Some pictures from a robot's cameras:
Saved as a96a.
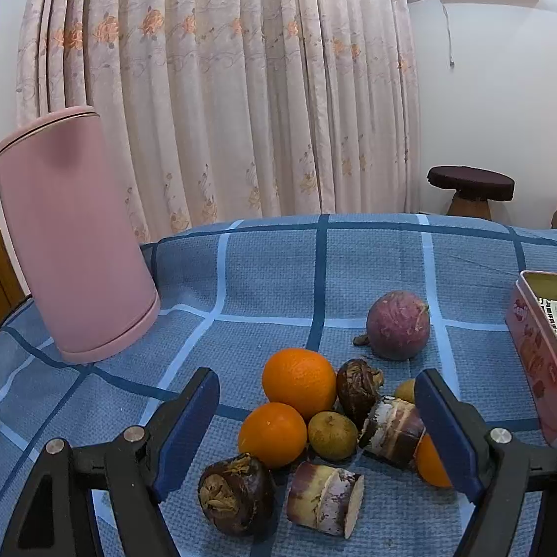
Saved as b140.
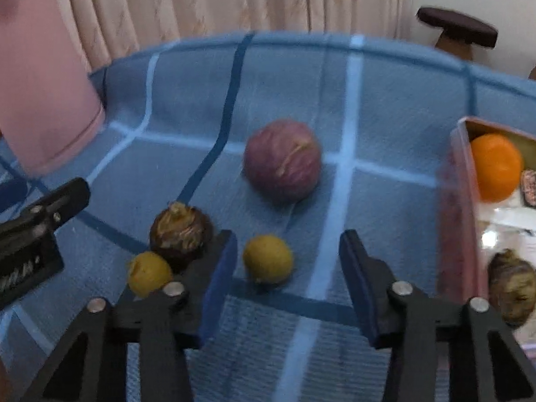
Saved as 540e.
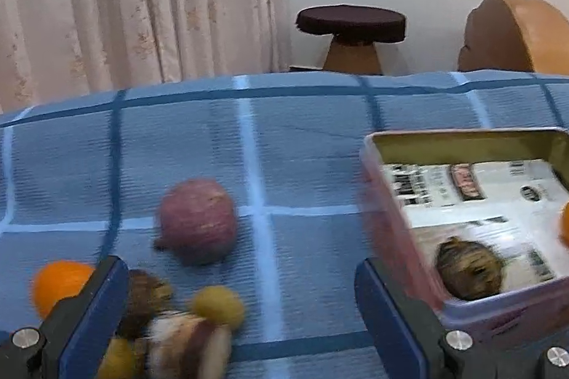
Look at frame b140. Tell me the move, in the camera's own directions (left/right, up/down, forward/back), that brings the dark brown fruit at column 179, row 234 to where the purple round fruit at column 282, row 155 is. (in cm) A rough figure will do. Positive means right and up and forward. (+6, +4, +1)
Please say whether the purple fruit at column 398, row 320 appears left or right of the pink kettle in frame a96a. right
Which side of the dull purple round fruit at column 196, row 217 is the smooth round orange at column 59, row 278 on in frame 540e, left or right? left
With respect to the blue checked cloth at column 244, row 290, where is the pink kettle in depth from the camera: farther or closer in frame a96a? closer
